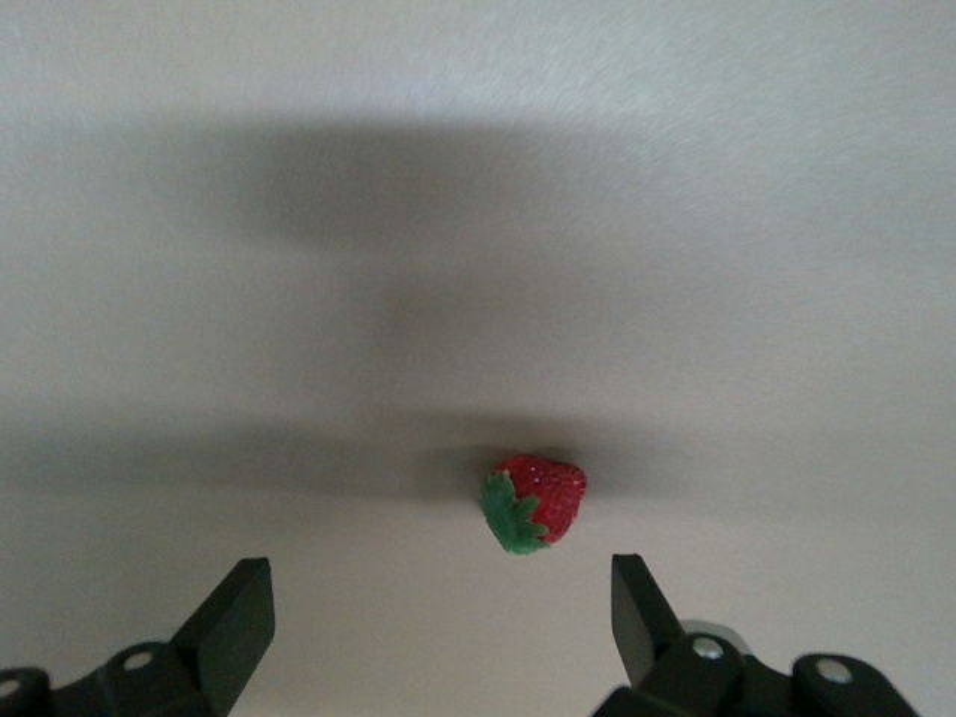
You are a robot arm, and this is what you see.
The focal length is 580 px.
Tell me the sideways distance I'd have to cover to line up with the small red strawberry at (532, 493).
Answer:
1.1in right
